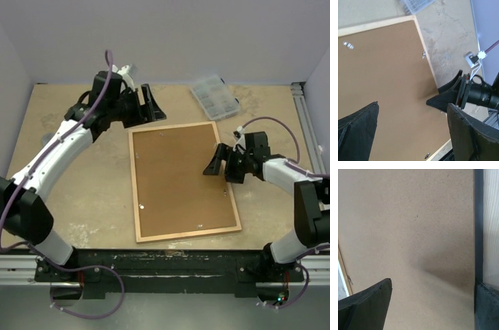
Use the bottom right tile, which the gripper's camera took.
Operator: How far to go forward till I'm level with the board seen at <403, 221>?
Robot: about 7.7 centimeters
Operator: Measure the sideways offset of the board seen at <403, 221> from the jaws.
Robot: left 3.3 centimeters
